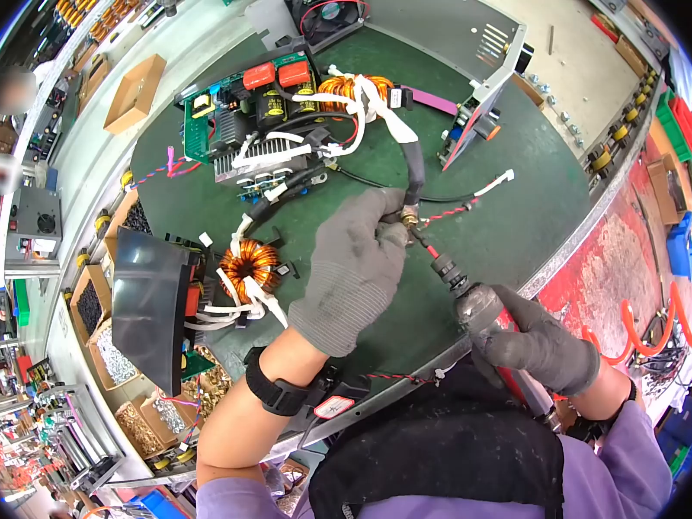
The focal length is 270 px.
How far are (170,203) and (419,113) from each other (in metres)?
0.385

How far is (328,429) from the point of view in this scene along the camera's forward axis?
304mm

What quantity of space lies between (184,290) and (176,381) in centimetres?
9.3

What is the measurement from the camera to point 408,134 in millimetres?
183

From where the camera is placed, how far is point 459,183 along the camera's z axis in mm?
286

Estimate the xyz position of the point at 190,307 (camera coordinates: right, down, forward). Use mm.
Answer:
(-142, 44, 212)

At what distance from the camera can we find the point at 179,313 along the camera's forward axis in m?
0.196

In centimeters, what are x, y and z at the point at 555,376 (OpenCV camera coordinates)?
(16.4, 9.0, 14.4)

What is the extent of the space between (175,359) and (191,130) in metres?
0.226

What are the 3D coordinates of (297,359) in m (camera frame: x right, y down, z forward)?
(-0.033, 0.069, 0.172)

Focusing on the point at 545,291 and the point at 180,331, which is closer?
the point at 180,331

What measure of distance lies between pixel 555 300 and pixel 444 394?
0.651 ft

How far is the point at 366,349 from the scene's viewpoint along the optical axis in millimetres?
296

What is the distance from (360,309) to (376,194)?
91 mm

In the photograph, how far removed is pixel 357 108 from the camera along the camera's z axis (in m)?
0.202

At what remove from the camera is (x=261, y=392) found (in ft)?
0.586

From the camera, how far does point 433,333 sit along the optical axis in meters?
0.287

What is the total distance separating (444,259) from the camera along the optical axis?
0.214 metres

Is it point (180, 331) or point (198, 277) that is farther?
point (198, 277)

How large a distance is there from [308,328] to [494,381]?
17.6cm
